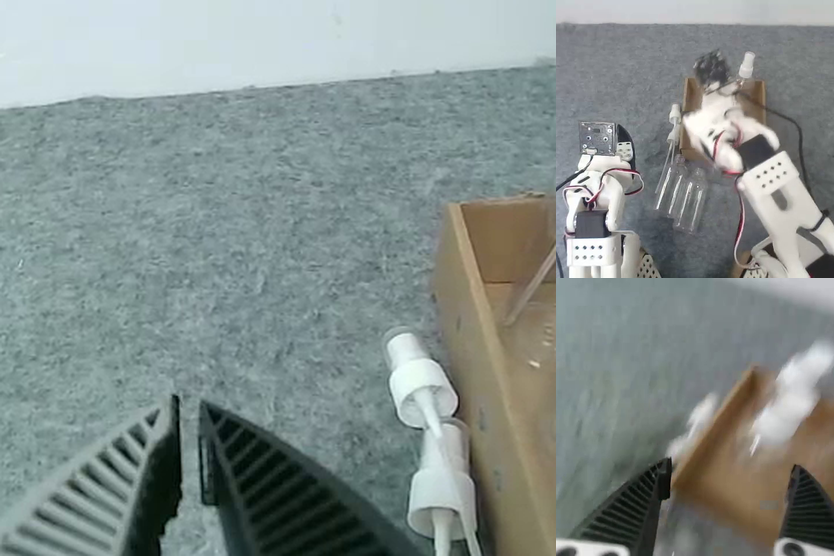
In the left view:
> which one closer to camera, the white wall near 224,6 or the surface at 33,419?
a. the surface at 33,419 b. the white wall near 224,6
a
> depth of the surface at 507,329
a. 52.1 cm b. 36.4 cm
b
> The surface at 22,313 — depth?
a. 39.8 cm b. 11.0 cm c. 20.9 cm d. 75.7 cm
a
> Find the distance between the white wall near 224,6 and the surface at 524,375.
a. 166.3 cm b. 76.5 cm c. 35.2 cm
c
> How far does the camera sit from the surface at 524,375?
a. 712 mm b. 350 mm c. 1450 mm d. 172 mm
b
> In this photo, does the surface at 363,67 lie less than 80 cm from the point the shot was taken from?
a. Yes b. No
a
